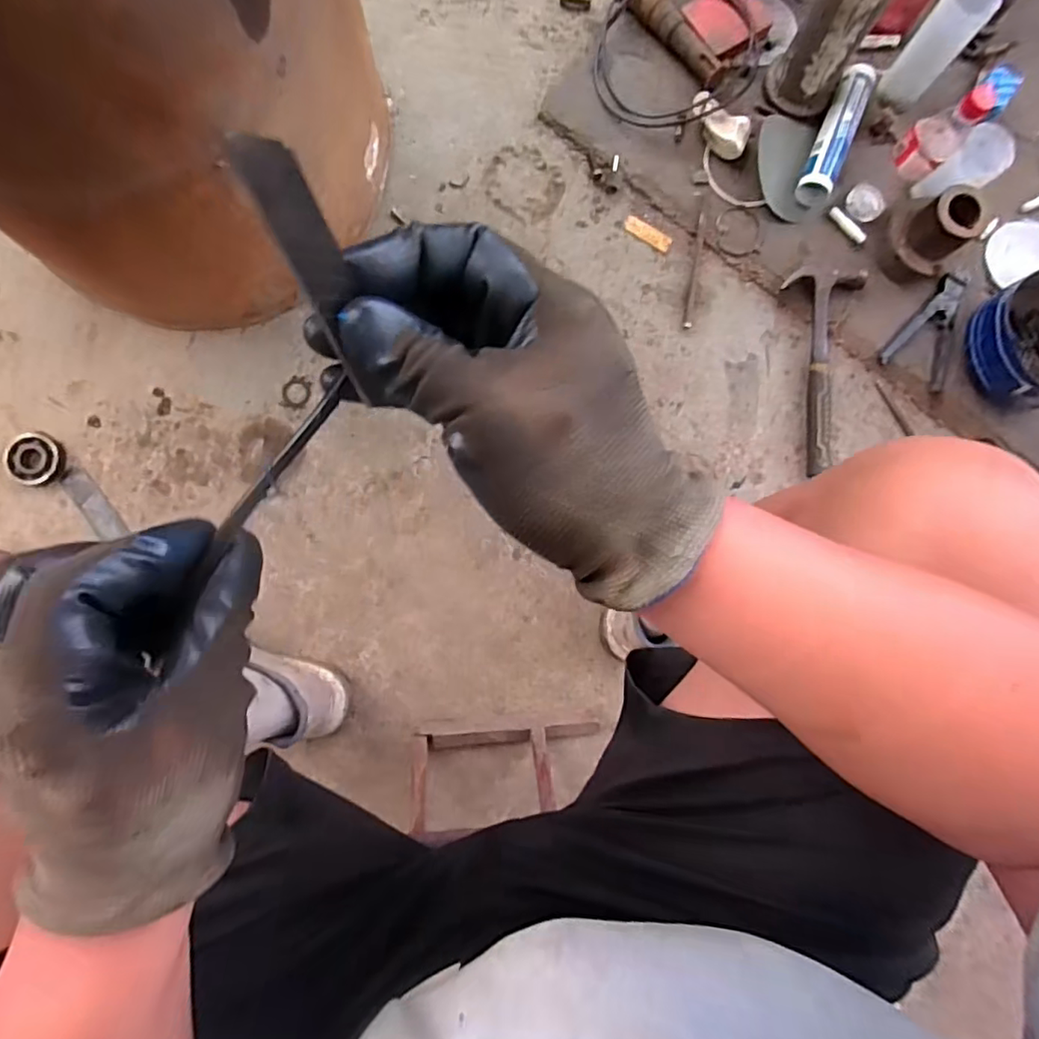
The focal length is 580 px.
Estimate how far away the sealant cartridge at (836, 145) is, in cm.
91.6
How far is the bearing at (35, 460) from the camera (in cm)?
80.1
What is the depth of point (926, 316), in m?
0.91
